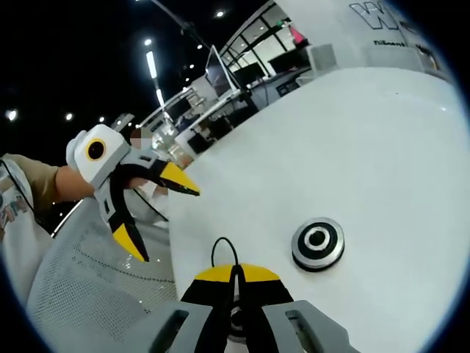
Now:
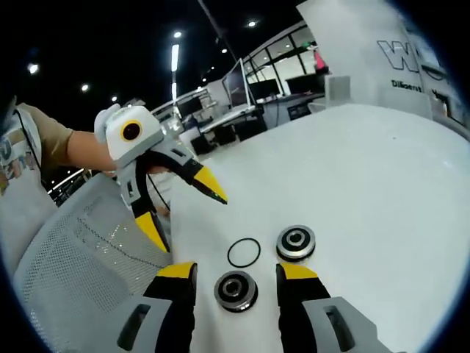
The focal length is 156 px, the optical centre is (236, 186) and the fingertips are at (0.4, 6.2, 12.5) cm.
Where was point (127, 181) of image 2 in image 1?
[103, 199]
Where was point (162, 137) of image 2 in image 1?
[129, 148]
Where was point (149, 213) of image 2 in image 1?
[123, 225]
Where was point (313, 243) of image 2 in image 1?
[342, 243]
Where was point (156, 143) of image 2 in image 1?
[124, 155]
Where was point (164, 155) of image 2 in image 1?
[134, 165]
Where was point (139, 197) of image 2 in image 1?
[114, 212]
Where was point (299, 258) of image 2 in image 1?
[325, 266]
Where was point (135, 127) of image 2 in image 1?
[98, 145]
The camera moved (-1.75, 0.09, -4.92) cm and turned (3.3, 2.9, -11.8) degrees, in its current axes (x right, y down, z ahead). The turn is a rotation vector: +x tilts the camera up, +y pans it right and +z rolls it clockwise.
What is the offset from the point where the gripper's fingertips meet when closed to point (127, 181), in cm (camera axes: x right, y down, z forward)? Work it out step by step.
In image 1: (103, 199)
Lens distortion: too large to triangulate
Depth by eye ≈ 16.2 cm
Right of the camera ≈ -13.9 cm
Down from the camera ≈ -0.7 cm
From the fingertips = (right, down, depth) - fingertips = (-13.9, -0.7, 16.2) - (0.4, 6.2, 12.5) = (-14.3, -6.9, 3.7) cm
Between the fingers? no
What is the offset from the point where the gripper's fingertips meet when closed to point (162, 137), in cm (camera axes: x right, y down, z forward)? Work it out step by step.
In image 1: (129, 148)
Lens distortion: too large to triangulate
Depth by eye ≈ 19.3 cm
Right of the camera ≈ -10.4 cm
Down from the camera ≈ -6.8 cm
From the fingertips = (right, down, depth) - fingertips = (-10.4, -6.8, 19.3) - (0.4, 6.2, 12.5) = (-10.8, -13.0, 6.8) cm
Between the fingers? no
